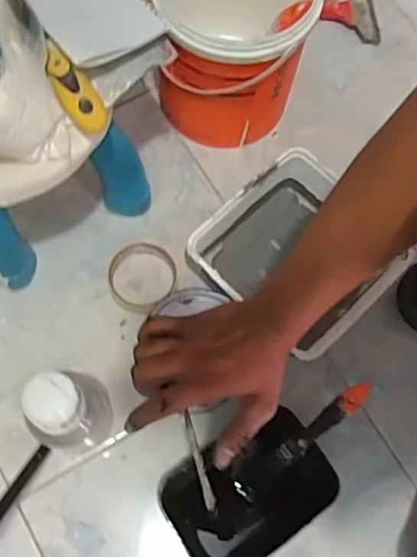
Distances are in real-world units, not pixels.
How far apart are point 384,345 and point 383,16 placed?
0.49 metres

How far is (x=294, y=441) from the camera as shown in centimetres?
58.7

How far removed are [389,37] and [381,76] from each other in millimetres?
66

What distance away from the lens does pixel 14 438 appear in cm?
61.0

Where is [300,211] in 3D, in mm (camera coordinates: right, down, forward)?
(117, -84, 739)

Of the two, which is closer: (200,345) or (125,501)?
(200,345)

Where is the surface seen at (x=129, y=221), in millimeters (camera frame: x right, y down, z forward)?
(-103, -71, 723)

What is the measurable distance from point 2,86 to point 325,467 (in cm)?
47.9

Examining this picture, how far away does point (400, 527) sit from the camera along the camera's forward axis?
0.62 metres

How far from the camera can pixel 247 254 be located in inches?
28.09

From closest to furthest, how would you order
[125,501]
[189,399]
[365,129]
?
[189,399]
[125,501]
[365,129]

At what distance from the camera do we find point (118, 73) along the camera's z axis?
543mm

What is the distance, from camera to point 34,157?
1.662 ft

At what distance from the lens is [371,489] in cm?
63.4

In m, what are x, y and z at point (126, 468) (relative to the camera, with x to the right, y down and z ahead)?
(-0.093, 0.214, 0.616)

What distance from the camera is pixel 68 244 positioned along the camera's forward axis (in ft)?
2.33

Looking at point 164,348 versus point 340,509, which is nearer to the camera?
point 164,348

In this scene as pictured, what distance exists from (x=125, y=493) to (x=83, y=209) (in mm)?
350

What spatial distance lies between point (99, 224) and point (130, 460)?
0.29 metres

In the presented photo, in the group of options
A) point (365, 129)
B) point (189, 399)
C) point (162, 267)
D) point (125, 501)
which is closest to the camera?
point (189, 399)

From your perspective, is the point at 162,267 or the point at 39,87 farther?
the point at 162,267

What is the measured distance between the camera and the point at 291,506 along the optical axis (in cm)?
57.7
